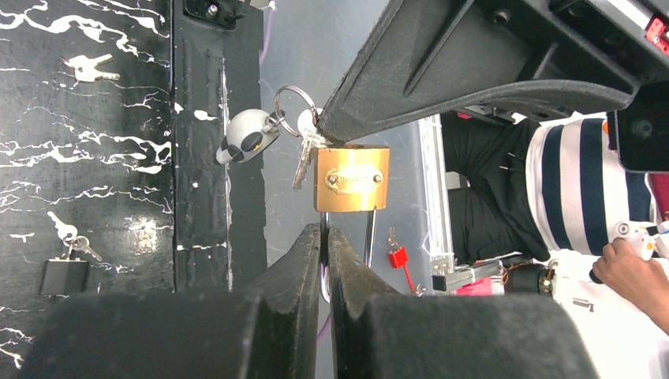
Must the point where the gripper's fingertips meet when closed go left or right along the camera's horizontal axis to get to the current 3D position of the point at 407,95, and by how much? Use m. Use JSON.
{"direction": "right", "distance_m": 0.033}

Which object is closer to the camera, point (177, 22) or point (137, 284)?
point (137, 284)

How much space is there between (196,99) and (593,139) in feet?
3.048

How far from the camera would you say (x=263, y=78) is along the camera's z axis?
499 mm

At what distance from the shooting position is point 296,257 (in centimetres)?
10.4

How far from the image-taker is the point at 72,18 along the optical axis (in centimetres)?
35.6

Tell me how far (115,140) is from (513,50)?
38.5 centimetres

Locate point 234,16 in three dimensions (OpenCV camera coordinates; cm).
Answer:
(-12.9, -24.4, 46.7)

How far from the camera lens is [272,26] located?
52.3 centimetres

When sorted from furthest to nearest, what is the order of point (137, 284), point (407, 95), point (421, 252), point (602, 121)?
1. point (602, 121)
2. point (421, 252)
3. point (137, 284)
4. point (407, 95)

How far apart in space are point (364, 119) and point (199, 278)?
13.75 inches

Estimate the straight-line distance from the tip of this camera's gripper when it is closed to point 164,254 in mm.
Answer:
305

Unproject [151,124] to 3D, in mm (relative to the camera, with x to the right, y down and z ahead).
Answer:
(-205, -80, 394)

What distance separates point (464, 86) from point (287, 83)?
429 millimetres

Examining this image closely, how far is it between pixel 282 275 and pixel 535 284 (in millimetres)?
935

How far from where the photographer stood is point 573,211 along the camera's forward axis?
2.781ft

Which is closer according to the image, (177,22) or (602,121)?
(177,22)

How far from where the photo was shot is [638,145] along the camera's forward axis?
0.162m

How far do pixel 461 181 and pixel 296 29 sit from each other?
74.5 centimetres

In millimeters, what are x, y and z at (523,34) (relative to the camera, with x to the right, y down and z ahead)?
(76, -61, 131)

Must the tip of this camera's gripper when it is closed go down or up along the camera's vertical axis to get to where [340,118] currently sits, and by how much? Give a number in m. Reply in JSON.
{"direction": "up", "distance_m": 0.046}

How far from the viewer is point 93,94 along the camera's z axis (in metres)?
0.360

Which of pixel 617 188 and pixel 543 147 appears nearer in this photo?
pixel 617 188

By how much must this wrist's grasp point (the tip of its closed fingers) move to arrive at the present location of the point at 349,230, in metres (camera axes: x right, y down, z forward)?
(0.037, 0.046, 0.424)

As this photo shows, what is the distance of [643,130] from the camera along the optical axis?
0.522 ft

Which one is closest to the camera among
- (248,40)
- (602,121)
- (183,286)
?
(183,286)

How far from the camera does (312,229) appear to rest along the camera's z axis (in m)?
0.138
